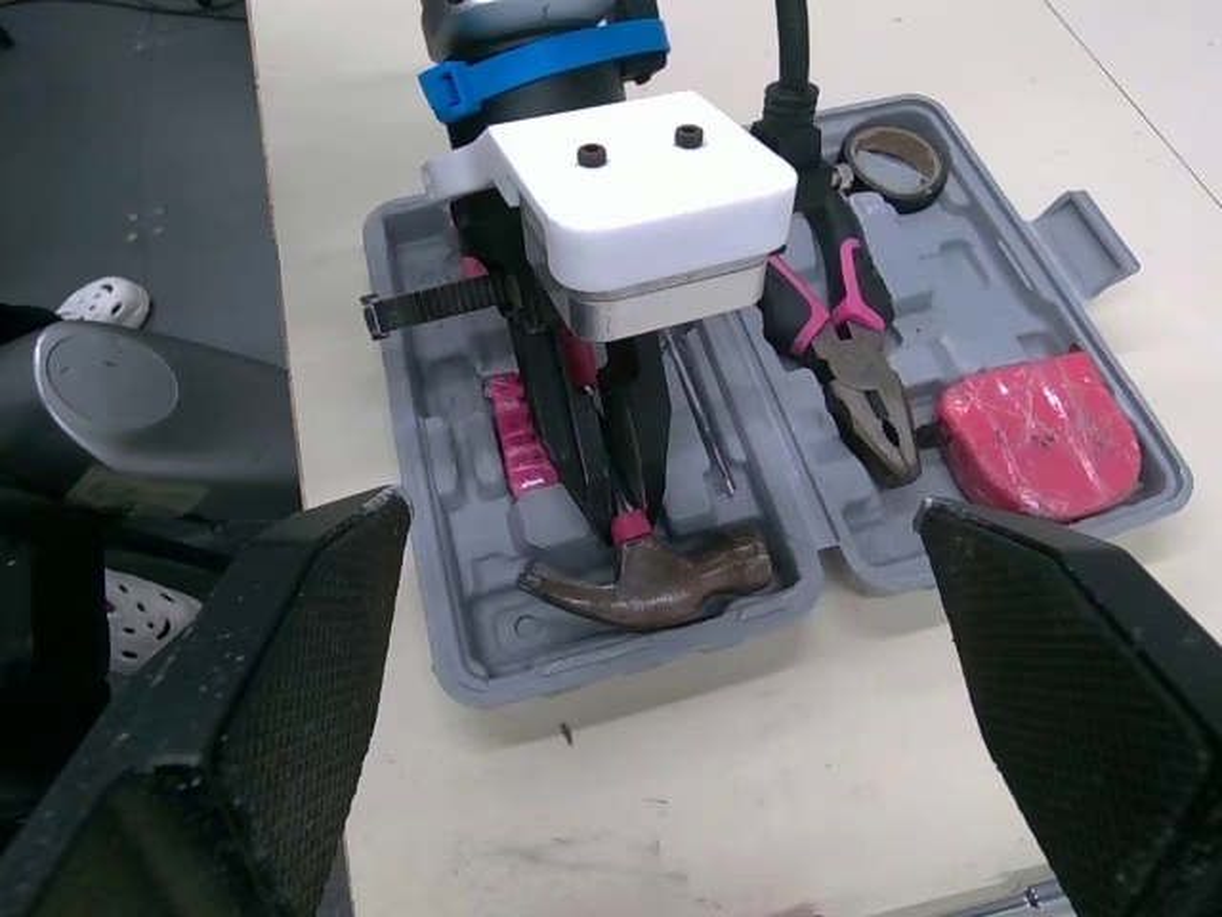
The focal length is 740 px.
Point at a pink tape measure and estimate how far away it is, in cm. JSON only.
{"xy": [1041, 436], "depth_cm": 24.1}
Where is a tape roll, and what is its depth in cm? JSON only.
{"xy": [894, 165], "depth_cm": 30.5}
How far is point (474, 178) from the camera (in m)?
0.17
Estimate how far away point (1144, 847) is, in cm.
6.2
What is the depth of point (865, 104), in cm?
30.5
